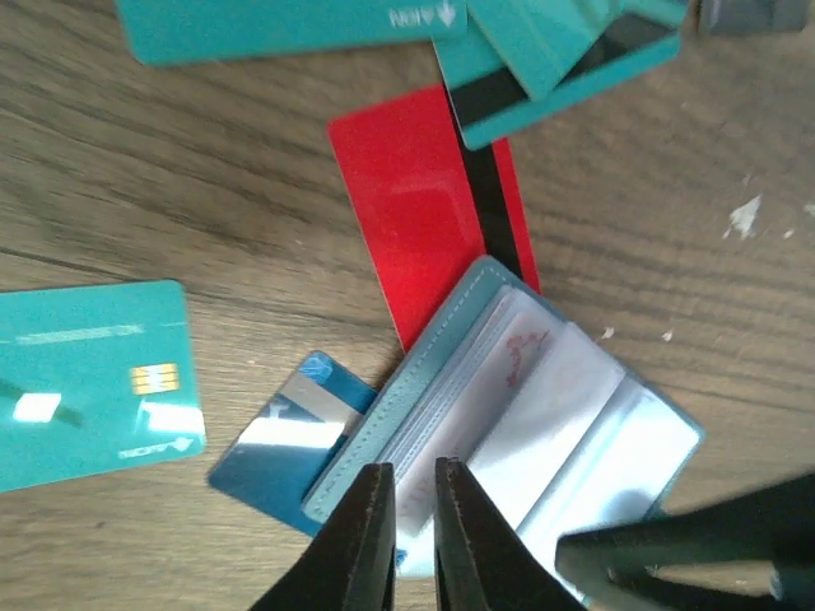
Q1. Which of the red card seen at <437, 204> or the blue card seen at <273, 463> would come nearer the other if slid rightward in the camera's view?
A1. The blue card

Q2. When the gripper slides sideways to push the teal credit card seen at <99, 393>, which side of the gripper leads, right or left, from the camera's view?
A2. Left

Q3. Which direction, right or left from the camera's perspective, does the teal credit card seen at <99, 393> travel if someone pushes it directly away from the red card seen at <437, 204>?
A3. Left

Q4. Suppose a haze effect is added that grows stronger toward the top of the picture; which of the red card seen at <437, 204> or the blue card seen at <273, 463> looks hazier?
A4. The red card

